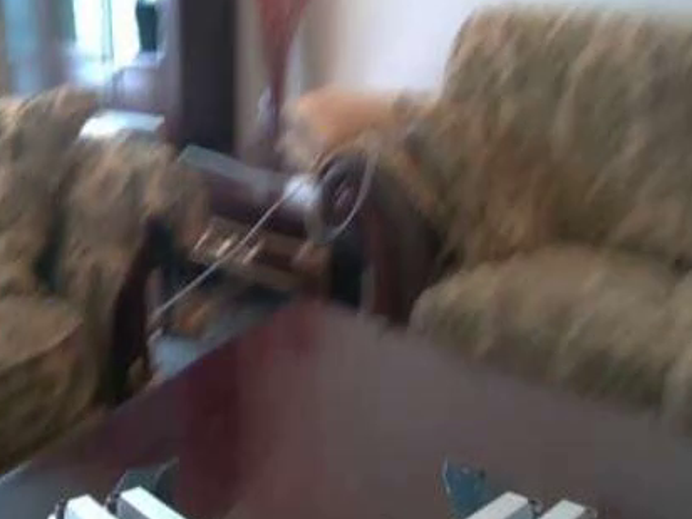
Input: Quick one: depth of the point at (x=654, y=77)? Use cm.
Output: 161.1 cm
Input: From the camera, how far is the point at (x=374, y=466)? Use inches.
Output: 24.7 in
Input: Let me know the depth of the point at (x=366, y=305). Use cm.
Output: 146.1 cm
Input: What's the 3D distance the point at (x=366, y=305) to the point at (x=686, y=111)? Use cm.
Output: 94.3 cm
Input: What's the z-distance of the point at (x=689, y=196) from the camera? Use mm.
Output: 1576 mm
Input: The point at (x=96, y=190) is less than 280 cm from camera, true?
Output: yes
